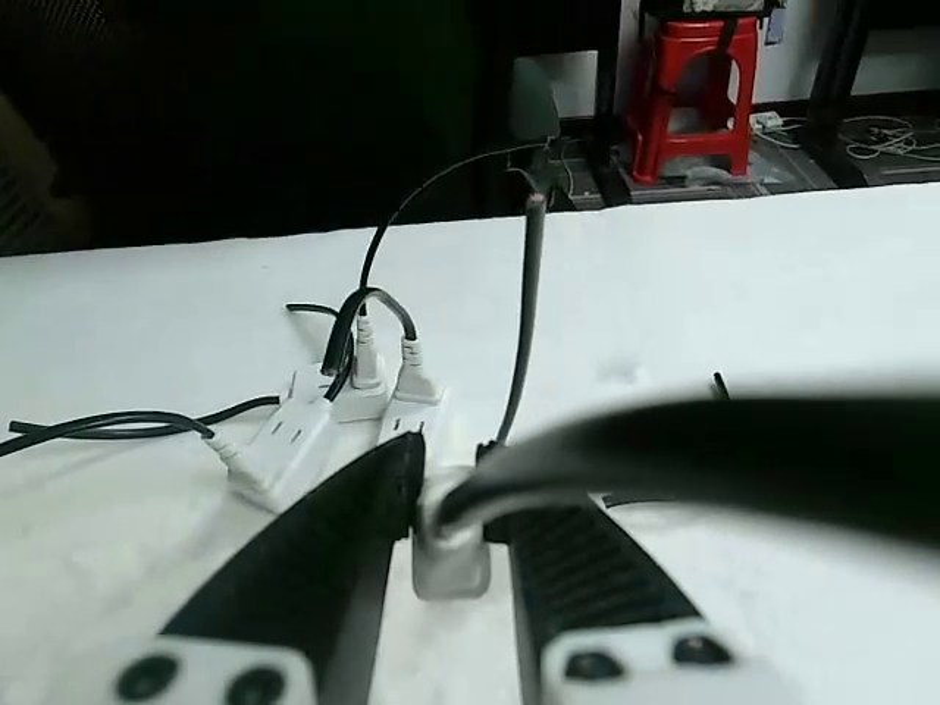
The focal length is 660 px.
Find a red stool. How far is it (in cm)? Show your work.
Location: (677, 43)
Endpoints: (630, 100), (751, 100)
Size in pixels = 751 − 630 = 121 px
True size ≈ 26.1 cm
Depth = focal length × true size ÷ size in pixels = 660 × 26.1 ÷ 121 = 142.4 cm
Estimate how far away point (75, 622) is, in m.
0.270
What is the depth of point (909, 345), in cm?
36.0
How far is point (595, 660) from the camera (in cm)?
7.5
